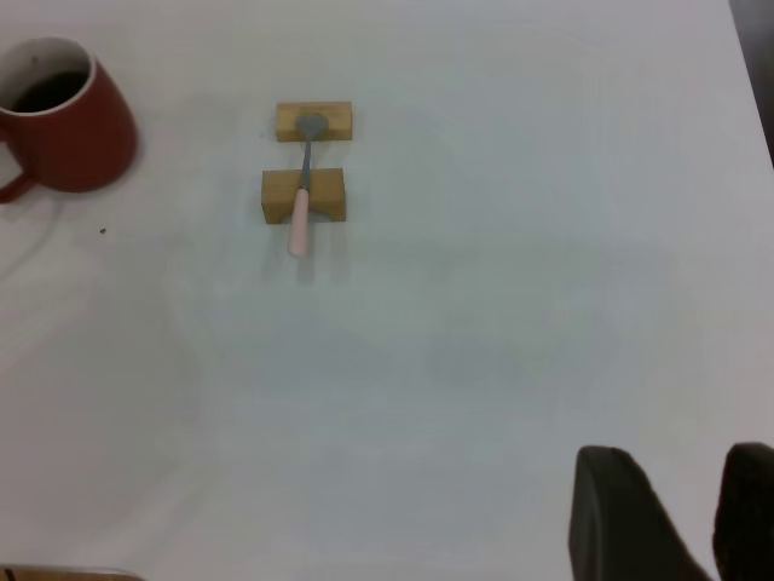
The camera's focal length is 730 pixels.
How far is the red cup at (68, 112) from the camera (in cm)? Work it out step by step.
Actual size ≈ 11.3 cm
Edge pixels: (68, 40), (68, 191)
Size in the image = 191 - 40 = 151 px
Depth = focal length * actual size / size in the image = 730 * 11.3 / 151 = 54.6 cm
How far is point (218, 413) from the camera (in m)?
0.50
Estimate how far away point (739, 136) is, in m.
0.62
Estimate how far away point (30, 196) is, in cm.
58.4
